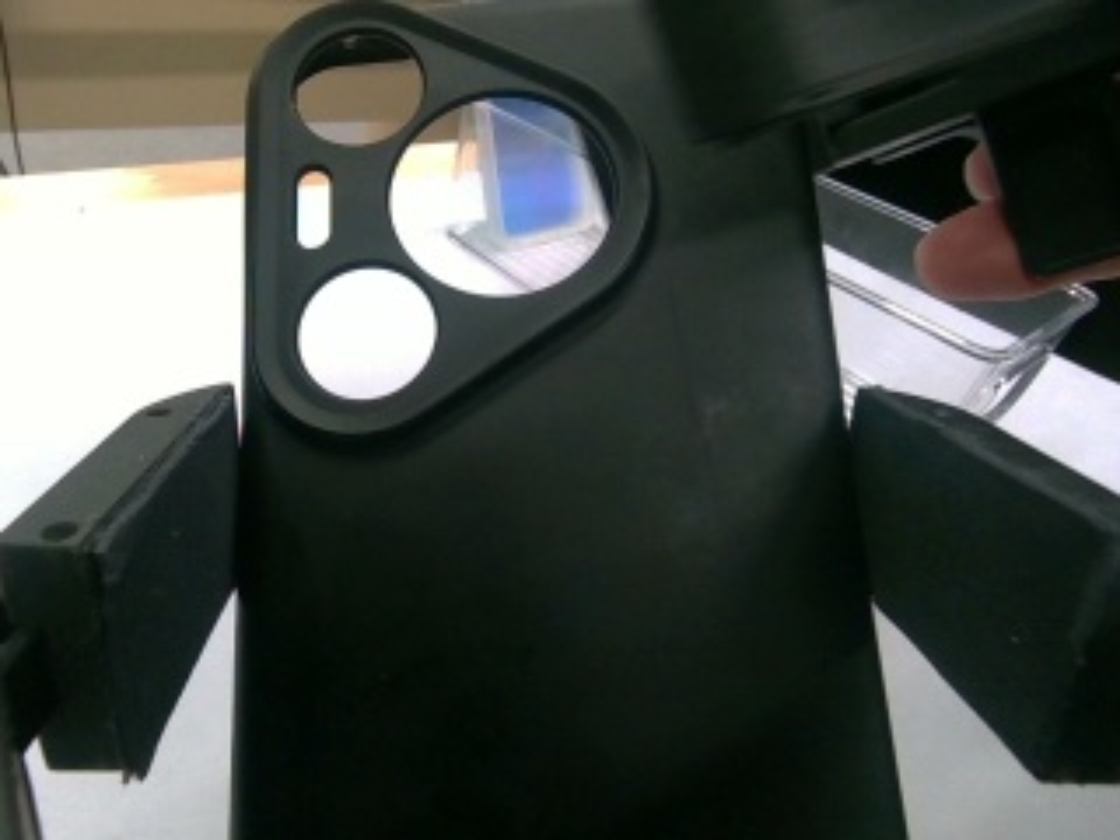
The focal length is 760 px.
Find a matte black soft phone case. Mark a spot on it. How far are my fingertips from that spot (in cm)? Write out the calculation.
Where the fingertips would meet: pixel (531, 463), depth ≈ 11.2 cm
Matte black soft phone case: pixel (558, 656), depth ≈ 9.0 cm
Forward = object depth - fingertip depth = 9.0 - 11.2 = -2.2 cm
Right of the fingertips ≈ 0.1 cm
Down from the fingertips ≈ 2.2 cm
Straight-line distance = √(forward² + right² + down²) = √((-2.2)² + 0.1² + 2.2²) = 3.1 cm
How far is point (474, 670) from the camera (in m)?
0.090
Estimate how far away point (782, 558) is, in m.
0.091
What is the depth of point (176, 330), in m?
0.292
